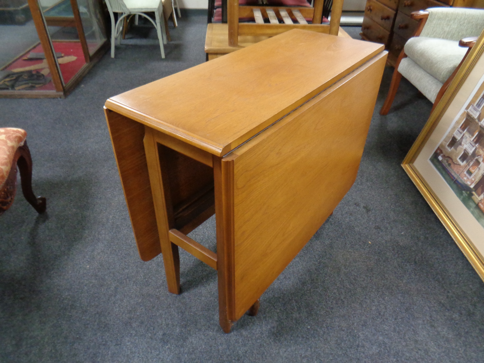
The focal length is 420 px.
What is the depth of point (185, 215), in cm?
160.1
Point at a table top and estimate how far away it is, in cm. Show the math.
Pixel: (243, 89)
Edge pixels: (109, 109), (382, 45)
Size in pixels = √((382 − 109)² + (109 − 45)²) = 280 px
Real size ≈ 90.1 cm
Distance from the camera = focal length × real size / size in pixels = 420 × 90.1 / 280 = 135.2 cm
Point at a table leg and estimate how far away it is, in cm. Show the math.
Pixel: (162, 210)
Edge pixels: (149, 127), (176, 293)
Size in pixels = √((176 − 149)² + (293 − 127)²) = 168 px
Real size ≈ 58.9 cm
Distance from the camera = focal length × real size / size in pixels = 420 × 58.9 / 168 = 147.2 cm
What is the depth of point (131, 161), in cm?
138.9
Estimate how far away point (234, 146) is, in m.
1.14
